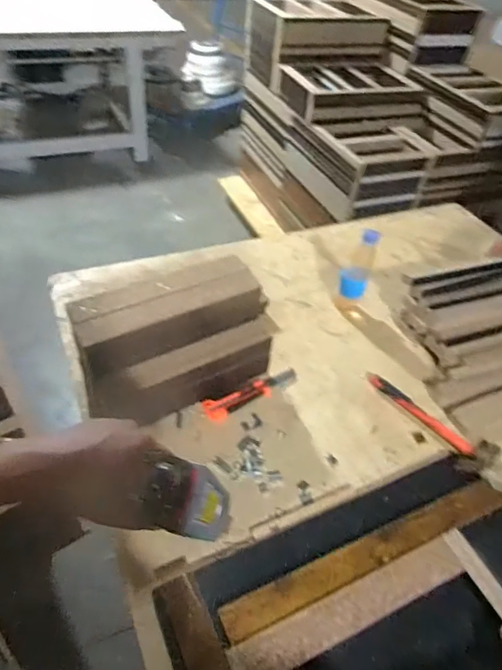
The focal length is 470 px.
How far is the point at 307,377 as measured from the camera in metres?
0.929

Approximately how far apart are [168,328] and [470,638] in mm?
610

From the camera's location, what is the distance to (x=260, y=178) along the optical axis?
107.93 inches

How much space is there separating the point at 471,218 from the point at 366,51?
1.522 m

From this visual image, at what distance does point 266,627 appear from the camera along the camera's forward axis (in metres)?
0.583

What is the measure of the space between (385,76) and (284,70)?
50.5 centimetres

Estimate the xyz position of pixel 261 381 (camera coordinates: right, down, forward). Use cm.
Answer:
(1.9, 9.0, 89.4)

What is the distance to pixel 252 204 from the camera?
8.736ft

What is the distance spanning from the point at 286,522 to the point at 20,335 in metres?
2.050

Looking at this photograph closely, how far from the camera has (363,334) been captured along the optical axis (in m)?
1.027

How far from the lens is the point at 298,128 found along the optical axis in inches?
86.96

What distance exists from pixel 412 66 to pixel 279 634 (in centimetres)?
252.5

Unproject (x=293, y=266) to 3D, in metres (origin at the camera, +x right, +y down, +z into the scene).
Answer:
(0.108, -0.174, 1.202)

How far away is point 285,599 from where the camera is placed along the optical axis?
610mm

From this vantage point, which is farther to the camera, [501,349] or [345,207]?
[345,207]

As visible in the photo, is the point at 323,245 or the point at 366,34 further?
the point at 366,34

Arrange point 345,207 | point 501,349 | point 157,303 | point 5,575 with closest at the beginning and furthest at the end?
point 5,575
point 157,303
point 501,349
point 345,207

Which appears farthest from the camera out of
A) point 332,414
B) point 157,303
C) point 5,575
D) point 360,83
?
point 360,83

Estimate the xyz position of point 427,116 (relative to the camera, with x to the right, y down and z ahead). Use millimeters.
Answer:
(800, -991, 2176)

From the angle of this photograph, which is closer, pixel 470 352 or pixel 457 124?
pixel 470 352

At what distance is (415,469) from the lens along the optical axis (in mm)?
788

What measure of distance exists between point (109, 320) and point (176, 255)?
497 mm

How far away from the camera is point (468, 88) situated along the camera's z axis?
2.186m
